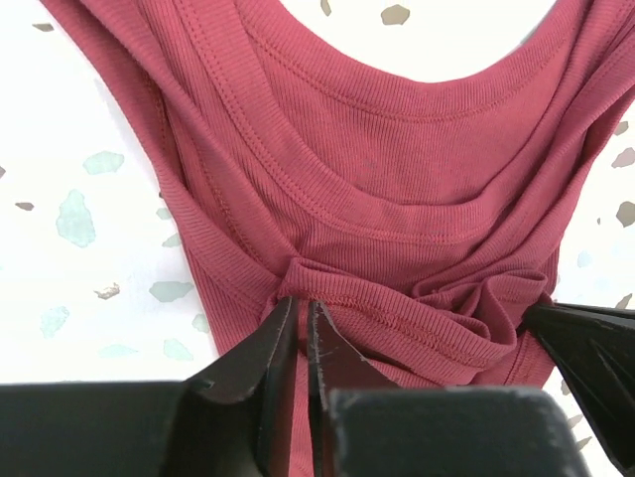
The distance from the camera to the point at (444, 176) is 7.5 inches.
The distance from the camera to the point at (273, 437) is 2.5 inches.
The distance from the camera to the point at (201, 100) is 5.5 inches.
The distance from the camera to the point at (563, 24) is 7.5 inches.
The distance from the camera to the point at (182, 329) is 6.7 inches.
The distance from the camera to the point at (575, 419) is 11.6 inches.
